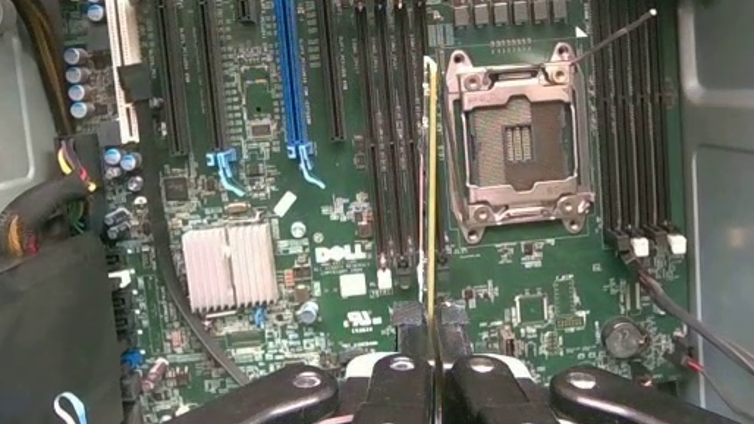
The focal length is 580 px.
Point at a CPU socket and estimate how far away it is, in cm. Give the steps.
Position in the image: (517, 119)
Endpoints: (509, 64), (523, 222)
Apparent size = √((523 − 509)² + (222 − 64)²) = 159 px
Physical size ≈ 8.5 cm
Distance from the camera = focal length × physical size / apparent size = 580 × 8.5 / 159 = 31.0 cm
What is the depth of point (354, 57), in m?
0.31
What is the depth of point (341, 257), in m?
0.31
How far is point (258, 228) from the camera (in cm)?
30.5
